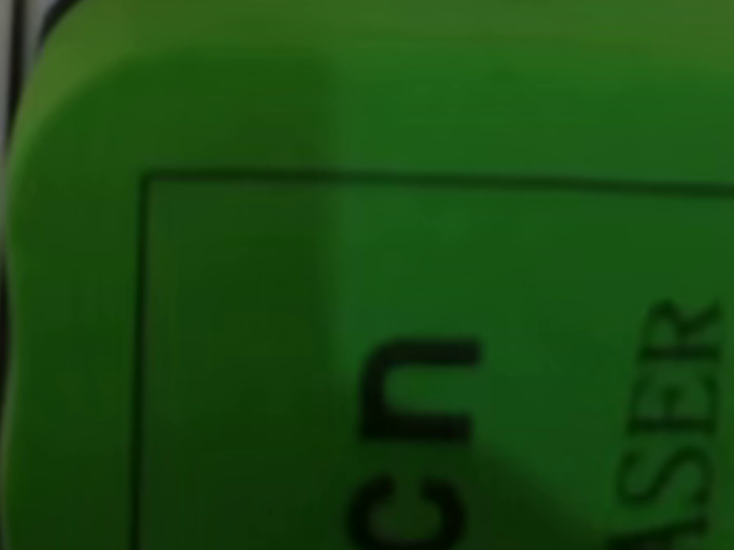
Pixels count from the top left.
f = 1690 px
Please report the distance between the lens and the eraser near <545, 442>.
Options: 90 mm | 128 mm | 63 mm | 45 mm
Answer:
90 mm
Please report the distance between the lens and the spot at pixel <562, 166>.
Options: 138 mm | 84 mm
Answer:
84 mm
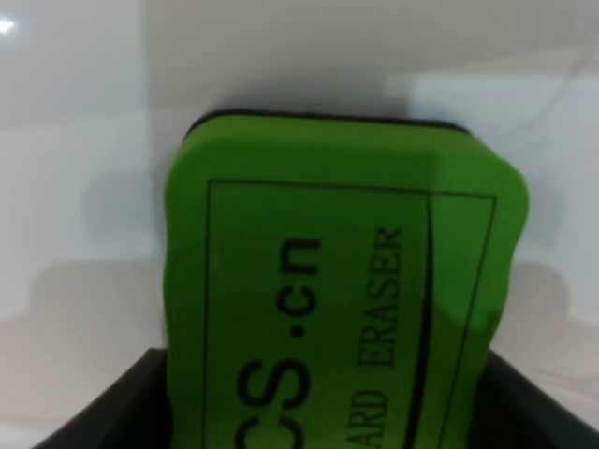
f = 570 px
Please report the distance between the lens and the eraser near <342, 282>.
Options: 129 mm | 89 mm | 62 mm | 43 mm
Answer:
89 mm
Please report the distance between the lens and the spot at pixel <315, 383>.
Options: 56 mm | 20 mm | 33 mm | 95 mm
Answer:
95 mm
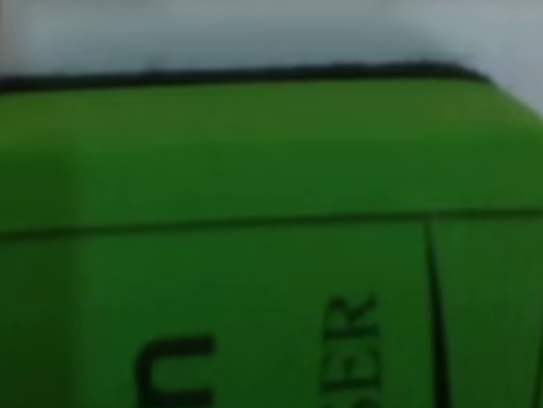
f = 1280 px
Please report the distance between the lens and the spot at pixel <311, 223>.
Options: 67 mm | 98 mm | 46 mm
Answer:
98 mm
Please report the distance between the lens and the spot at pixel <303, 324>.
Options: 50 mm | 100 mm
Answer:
100 mm
